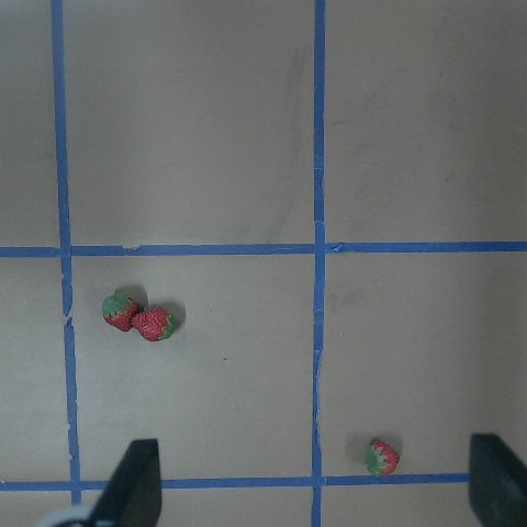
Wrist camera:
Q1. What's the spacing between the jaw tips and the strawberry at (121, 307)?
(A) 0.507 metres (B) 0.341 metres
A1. (B) 0.341 metres

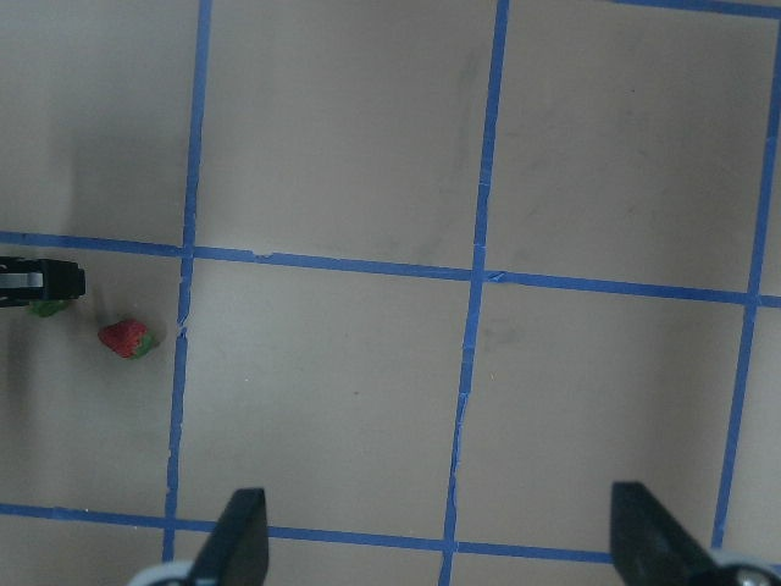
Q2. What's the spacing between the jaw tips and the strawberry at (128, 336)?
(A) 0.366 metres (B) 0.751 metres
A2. (A) 0.366 metres

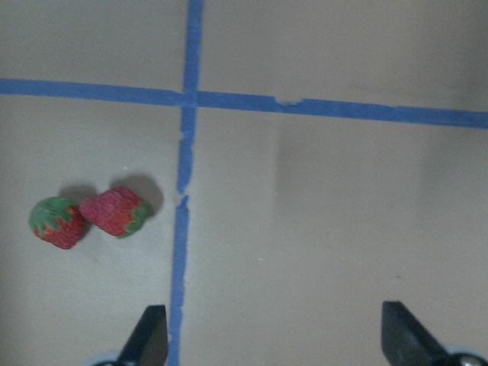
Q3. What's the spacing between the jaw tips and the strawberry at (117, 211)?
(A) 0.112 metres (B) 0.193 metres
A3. (A) 0.112 metres

